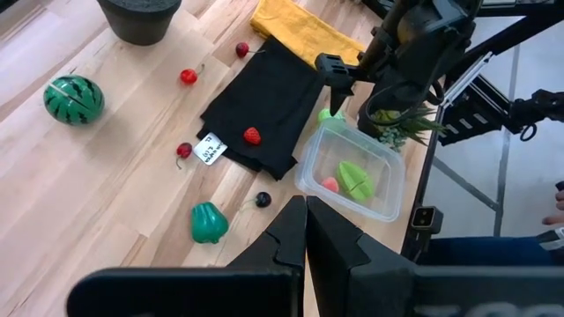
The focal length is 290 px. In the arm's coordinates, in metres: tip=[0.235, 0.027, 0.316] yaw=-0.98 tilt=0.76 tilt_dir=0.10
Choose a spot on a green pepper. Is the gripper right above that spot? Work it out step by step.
Green pepper: at (210, 224)
Going straight down, the gripper lands at: (198, 238)
Offset right in the picture ≈ 0.012 m
Offset up in the picture ≈ 0.017 m
Picture right, in the arm's axes = (cos(yaw), sin(yaw)) = (cos(-0.98), sin(-0.98)) = (0.557, -0.830)
Picture up, in the arm's axes = (-sin(yaw), cos(yaw)) = (0.830, 0.557)
Move = offset right × picture right + offset up × picture up = 0.012 × (0.557, -0.830) + 0.017 × (0.830, 0.557) = (0.021, 0.000) m
New position = tip + move = (0.235, 0.027) + (0.021, 0.000) = (0.256, 0.027) m
Distance to move = √(0.021² + 0.000²) = 0.021 m
Lined up (within 0.02 m)? 0.021 ≥ 0.02, so no
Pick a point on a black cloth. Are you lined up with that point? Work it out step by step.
Black cloth: at (267, 100)
Going straight down, the gripper lands at: (198, 238)
Offset right in the picture ≈ 0.098 m
Offset up in the picture ≈ 0.235 m
Picture right, in the arm's axes = (cos(yaw), sin(yaw)) = (cos(-0.98), sin(-0.98)) = (0.557, -0.830)
Picture up, in the arm's axes = (-sin(yaw), cos(yaw)) = (0.830, 0.557)
Move = offset right × picture right + offset up × picture up = 0.098 × (0.557, -0.830) + 0.235 × (0.830, 0.557) = (0.250, 0.050) m
New position = tip + move = (0.235, 0.027) + (0.250, 0.050) = (0.485, 0.077) m
Distance to move = √(0.250² + 0.050²) = 0.255 m
Lined up (within 0.02 m)? 0.255 ≥ 0.02, so no
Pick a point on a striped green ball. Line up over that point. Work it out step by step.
Striped green ball: at (73, 97)
Going straight down, the gripper lands at: (198, 238)
Offset right in the picture ≈ -0.163 m
Offset up in the picture ≈ 0.157 m
Picture right, in the arm's axes = (cos(yaw), sin(yaw)) = (cos(-0.98), sin(-0.98)) = (0.557, -0.830)
Picture up, in the arm's axes = (-sin(yaw), cos(yaw)) = (0.830, 0.557)
Move = offset right × picture right + offset up × picture up = -0.163 × (0.557, -0.830) + 0.157 × (0.830, 0.557) = (0.040, 0.223) m
New position = tip + move = (0.235, 0.027) + (0.040, 0.223) = (0.275, 0.250) m
Distance to move = √(0.040² + 0.223²) = 0.227 m
Already lined up (within 0.02 m)? 0.227 ≥ 0.02, so no
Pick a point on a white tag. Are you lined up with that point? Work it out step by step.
White tag: at (210, 148)
Going straight down, the gripper lands at: (198, 238)
Offset right in the picture ≈ 0.008 m
Offset up in the picture ≈ 0.136 m
Picture right, in the arm's axes = (cos(yaw), sin(yaw)) = (cos(-0.98), sin(-0.98)) = (0.557, -0.830)
Picture up, in the arm's axes = (-sin(yaw), cos(yaw)) = (0.830, 0.557)
Move = offset right × picture right + offset up × picture up = 0.008 × (0.557, -0.830) + 0.136 × (0.830, 0.557) = (0.117, 0.069) m
New position = tip + move = (0.235, 0.027) + (0.117, 0.069) = (0.352, 0.096) m
Distance to move = √(0.117² + 0.069²) = 0.136 m
Lined up (within 0.02 m)? 0.136 ≥ 0.02, so no
